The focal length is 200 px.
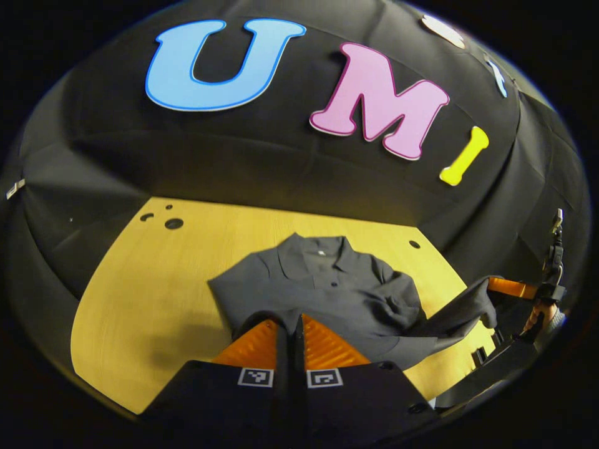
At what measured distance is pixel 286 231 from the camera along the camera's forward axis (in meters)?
0.579

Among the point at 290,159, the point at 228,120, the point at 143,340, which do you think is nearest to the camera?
the point at 143,340

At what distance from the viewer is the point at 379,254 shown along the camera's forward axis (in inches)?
23.33

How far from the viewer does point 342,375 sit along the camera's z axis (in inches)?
2.45

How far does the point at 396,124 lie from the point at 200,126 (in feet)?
1.407

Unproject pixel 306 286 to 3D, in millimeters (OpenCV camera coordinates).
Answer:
(14, 147, 397)

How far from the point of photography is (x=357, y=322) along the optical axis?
33.9 cm

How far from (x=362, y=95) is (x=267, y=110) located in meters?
0.190

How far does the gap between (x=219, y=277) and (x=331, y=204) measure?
401mm

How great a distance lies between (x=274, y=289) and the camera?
36.5 centimetres

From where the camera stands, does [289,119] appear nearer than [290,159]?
Yes

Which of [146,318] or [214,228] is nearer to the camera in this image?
[146,318]

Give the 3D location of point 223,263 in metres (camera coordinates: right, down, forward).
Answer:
(-0.171, 0.100, 0.421)

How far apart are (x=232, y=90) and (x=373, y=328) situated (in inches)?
22.69

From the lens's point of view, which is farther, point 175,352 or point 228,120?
point 228,120

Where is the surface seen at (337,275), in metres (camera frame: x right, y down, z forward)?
(0.095, 0.141, 0.469)

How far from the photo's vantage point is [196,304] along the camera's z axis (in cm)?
30.6

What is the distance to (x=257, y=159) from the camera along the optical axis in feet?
1.456

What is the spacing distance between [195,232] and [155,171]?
0.748 feet

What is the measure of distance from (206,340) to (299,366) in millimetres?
273

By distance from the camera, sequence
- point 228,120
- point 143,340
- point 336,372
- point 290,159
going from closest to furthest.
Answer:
point 336,372 < point 143,340 < point 228,120 < point 290,159

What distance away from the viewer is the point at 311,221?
657 millimetres

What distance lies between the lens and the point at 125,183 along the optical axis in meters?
0.405
